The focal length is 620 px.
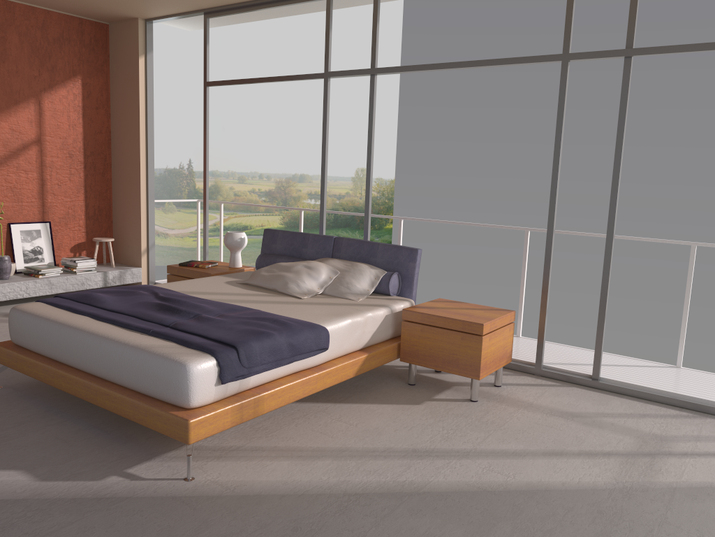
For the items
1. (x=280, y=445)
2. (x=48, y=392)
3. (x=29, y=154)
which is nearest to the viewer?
(x=280, y=445)

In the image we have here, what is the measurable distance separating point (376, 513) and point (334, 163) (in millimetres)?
22899

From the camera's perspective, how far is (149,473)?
3066mm

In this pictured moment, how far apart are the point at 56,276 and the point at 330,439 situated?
4528 millimetres

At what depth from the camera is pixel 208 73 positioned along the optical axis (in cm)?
673

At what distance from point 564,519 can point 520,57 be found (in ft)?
10.9

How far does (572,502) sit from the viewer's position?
296 cm

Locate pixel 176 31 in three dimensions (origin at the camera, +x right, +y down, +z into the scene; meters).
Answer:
(-6.66, -8.69, 22.75)

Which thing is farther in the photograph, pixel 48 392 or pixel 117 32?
pixel 117 32

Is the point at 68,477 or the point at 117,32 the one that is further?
the point at 117,32

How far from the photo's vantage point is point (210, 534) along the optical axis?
2580 mm

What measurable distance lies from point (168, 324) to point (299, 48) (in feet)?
72.9

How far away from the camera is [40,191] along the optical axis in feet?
22.9

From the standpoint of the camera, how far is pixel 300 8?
6374mm

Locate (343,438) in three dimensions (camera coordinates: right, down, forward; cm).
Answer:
(-8, 98, 356)

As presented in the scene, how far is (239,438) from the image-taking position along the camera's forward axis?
3.50 metres

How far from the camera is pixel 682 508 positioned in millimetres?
2941

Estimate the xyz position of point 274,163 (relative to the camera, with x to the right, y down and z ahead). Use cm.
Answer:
(-329, -414, 2442)

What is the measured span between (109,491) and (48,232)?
16.5 feet

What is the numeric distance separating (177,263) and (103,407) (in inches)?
845

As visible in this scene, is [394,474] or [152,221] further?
[152,221]

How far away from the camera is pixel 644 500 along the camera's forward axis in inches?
118

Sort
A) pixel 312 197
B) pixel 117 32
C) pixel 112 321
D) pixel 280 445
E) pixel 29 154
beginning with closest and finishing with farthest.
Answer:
1. pixel 280 445
2. pixel 112 321
3. pixel 29 154
4. pixel 117 32
5. pixel 312 197
